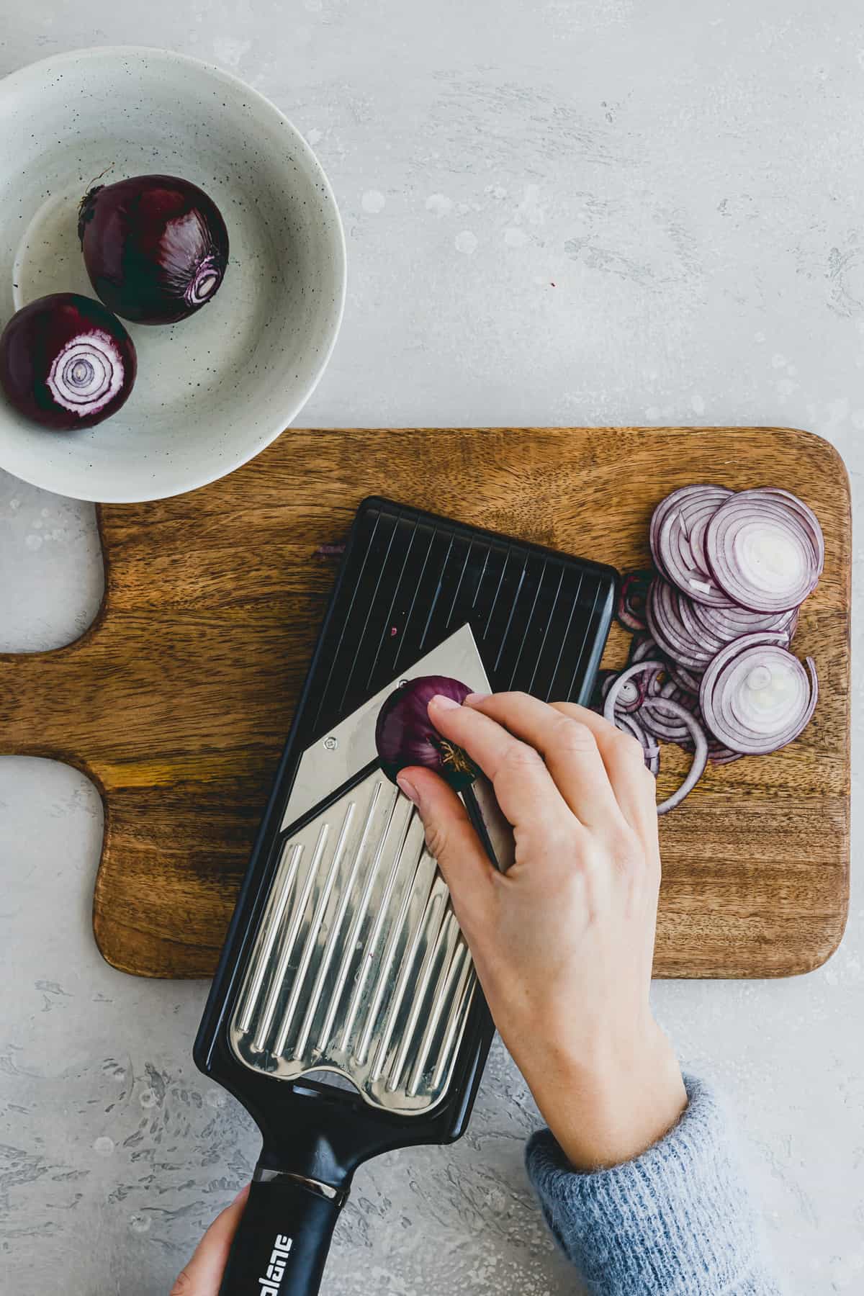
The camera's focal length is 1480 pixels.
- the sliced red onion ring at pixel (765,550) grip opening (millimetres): 55
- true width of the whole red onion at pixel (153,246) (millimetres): 68
